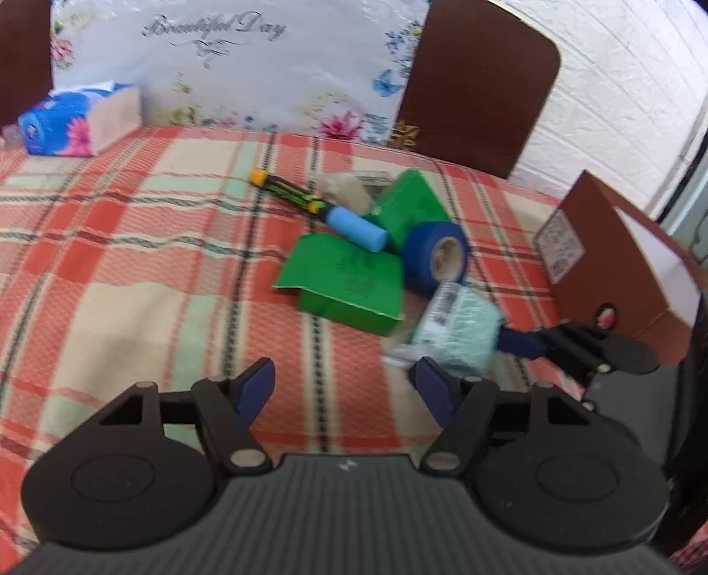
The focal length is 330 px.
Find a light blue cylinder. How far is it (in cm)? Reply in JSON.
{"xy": [352, 226], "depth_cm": 22.7}
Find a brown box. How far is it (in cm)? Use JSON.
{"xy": [606, 256], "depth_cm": 21.8}
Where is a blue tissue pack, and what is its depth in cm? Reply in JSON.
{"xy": [92, 128], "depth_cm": 23.5}
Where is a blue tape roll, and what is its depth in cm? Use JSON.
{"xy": [436, 250], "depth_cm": 22.4}
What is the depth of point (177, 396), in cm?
8.3
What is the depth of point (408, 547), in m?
0.039
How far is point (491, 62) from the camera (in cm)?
32.2
